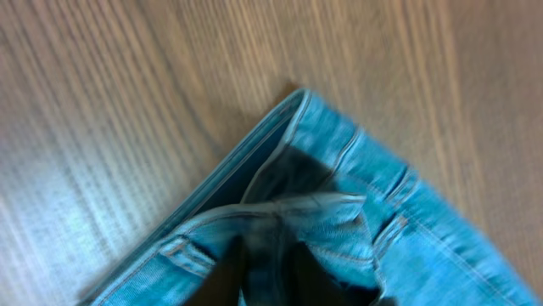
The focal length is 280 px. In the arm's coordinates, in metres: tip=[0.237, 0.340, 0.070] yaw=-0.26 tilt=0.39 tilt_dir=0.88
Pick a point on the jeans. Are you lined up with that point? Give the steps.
Jeans: pixel (310, 185)
Going straight down, the gripper lands at: (251, 198)
Gap right in the picture ≈ 0.037 m
Gap up in the picture ≈ 0.006 m
Picture right, in the arm's axes = (cos(yaw), sin(yaw)) = (cos(-0.26), sin(-0.26)) = (0.966, -0.257)
Picture up, in the arm's axes = (-sin(yaw), cos(yaw)) = (0.257, 0.966)
Move = gap right × picture right + gap up × picture up = 0.037 × (0.966, -0.257) + 0.006 × (0.257, 0.966) = (0.037, -0.004) m
Target = tip + move = (0.237, 0.340) + (0.037, -0.004) = (0.274, 0.336) m
Distance to move = √(0.037² + (-0.004)²) = 0.037 m
Lined up (within 0.02 m)? 0.037 ≥ 0.02, so no
